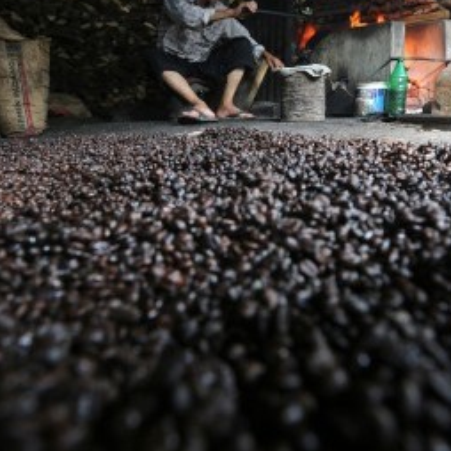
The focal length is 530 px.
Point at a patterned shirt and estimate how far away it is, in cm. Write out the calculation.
Location: (196, 25)
Edges: (164, 11), (263, 52)
Span in pixels = sqrt((263 - 164)^2 + (52 - 11)^2) = 107 px
Actual span ≈ 74.4 cm
Distance from the camera = focal length * actual span / span in pixels = 530 * 74.4 / 107 = 368.5 cm
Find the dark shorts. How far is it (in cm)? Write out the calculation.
Location: (212, 64)
Edges: (151, 66), (253, 57)
Span in pixels = sqrt((253 - 151)^2 + (66 - 57)^2) = 102 px
Actual span ≈ 74.2 cm
Distance from the camera = focal length * actual span / span in pixels = 530 * 74.2 / 102 = 385.5 cm
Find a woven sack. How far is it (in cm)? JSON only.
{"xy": [13, 80], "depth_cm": 317.6}
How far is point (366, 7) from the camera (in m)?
4.74
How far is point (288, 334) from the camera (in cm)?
112.9
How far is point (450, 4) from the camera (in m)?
4.29
